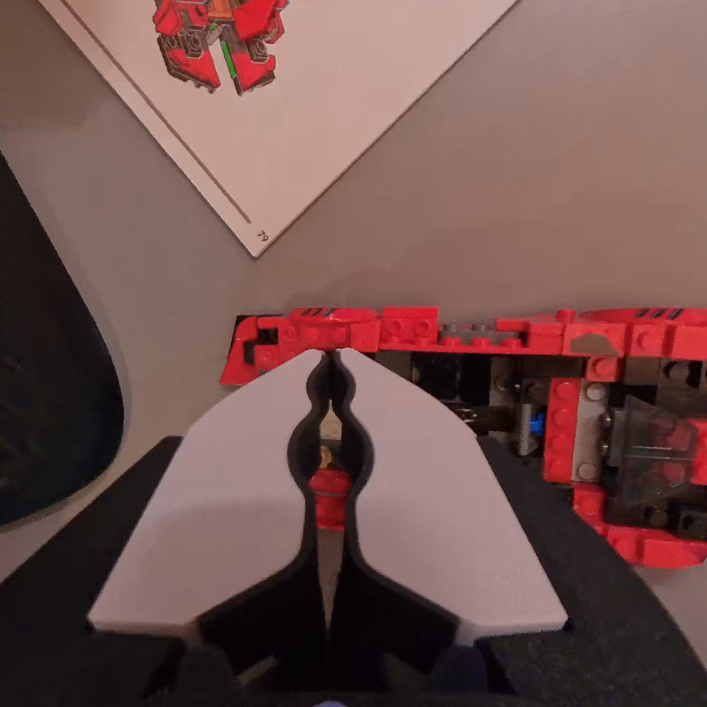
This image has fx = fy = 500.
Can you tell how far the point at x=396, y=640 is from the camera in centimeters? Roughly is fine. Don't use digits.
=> Seven centimetres
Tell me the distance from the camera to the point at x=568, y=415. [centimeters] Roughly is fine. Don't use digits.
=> Fourteen centimetres
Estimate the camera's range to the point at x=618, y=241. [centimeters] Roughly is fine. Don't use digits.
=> Fifteen centimetres
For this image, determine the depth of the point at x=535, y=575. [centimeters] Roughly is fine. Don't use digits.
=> Seven centimetres
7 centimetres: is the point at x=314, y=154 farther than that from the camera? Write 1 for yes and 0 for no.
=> 1
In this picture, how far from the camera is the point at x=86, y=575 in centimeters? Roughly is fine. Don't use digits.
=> Seven centimetres
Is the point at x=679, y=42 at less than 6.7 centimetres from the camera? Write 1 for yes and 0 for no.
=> 0
